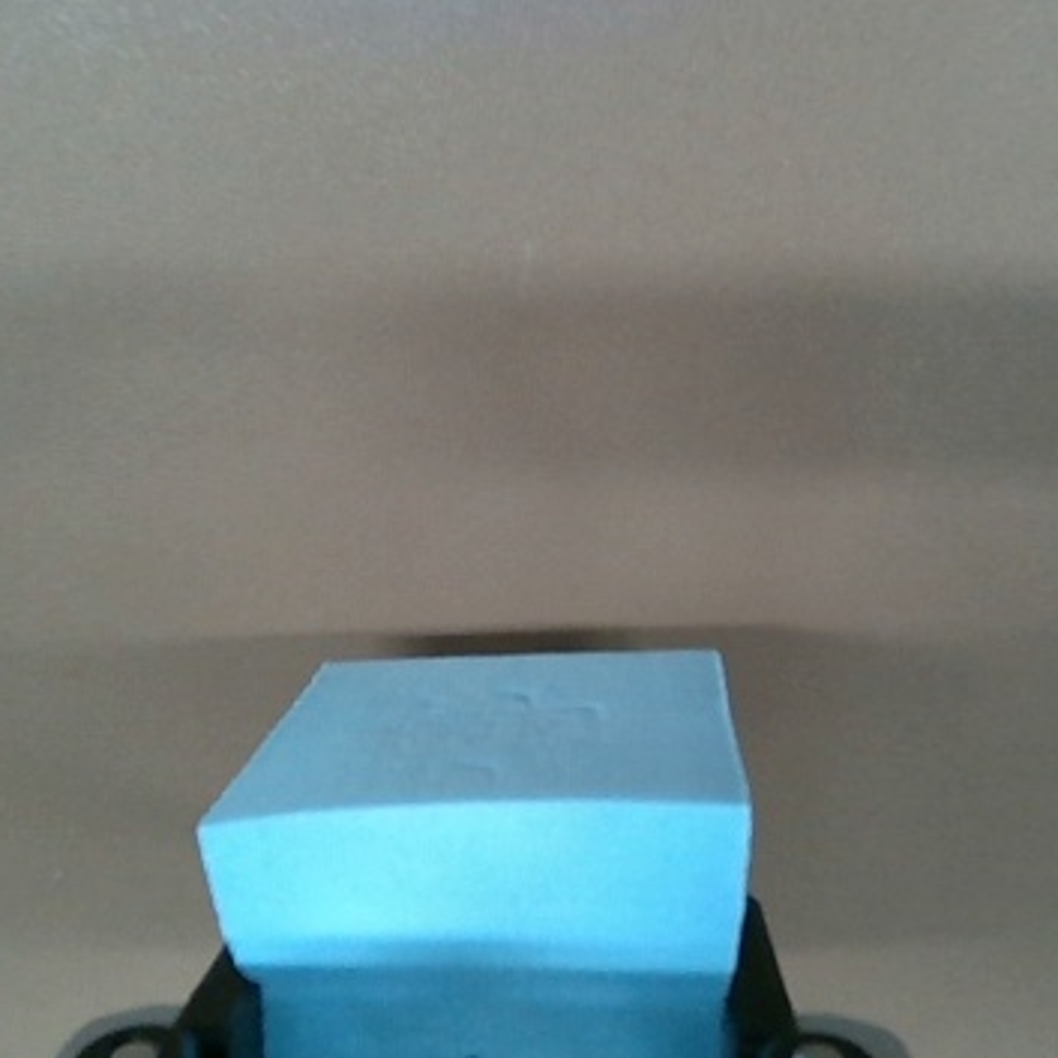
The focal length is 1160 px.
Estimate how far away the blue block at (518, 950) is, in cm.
13.4
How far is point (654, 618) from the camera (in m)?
0.202
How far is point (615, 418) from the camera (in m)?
0.190
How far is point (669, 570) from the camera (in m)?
0.199
